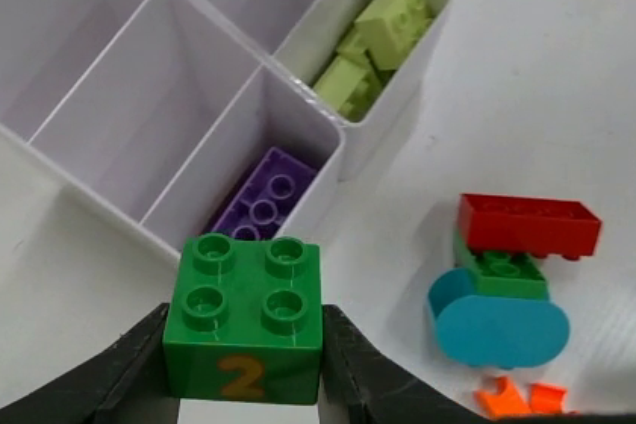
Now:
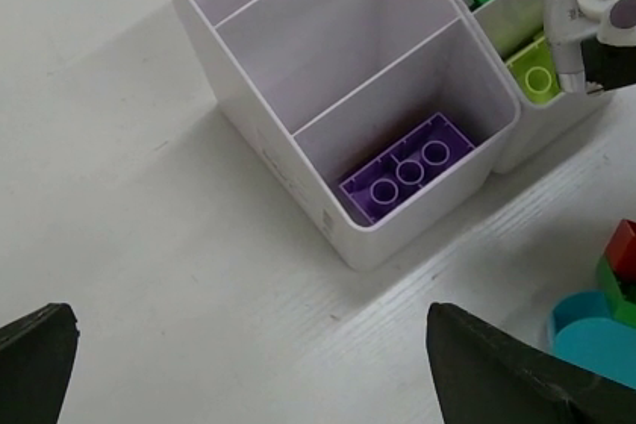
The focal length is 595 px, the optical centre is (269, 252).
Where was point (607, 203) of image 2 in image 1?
[446, 179]
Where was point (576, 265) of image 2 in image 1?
[436, 244]
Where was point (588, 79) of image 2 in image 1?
moved
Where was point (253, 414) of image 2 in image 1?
out of view
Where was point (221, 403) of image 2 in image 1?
out of view
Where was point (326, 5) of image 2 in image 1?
[134, 80]
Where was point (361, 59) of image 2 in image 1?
[186, 110]
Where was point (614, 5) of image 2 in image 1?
moved
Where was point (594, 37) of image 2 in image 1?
moved
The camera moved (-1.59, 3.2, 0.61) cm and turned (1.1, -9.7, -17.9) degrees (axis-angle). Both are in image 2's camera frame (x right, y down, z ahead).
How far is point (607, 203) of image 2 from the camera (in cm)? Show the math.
Same point in image 1: (446, 179)
Lens distortion: small
With the camera's turn undone = (446, 179) rotated by (-1.1, 9.7, 17.9) degrees = (574, 264)
Disparity in y = 264 - 203 = 61 px
Pixels from centre = 264 - 252 = 12 px
Depth = (focal length · move down - pixels from centre · move ahead) / disparity = (595 · 3.2 - 12 · 0.61) / 61 = (1904 - 7.32) / 61 = 1896.68 / 61 = 31.1 cm
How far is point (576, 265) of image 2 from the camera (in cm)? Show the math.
Same point in image 1: (436, 244)
Lens distortion: small
With the camera's turn undone = (436, 244) rotated by (-1.1, 9.7, 17.9) degrees = (542, 327)
Disparity in y = 327 - 265 = 62 px
Pixels from centre = 327 - 252 = 75 px
Depth = (focal length · move down - pixels from centre · move ahead) / disparity = (595 · 3.2 - 75 · 0.61) / 62 = (1904 - 45.75) / 62 = 1858.25 / 62 = 30.0 cm
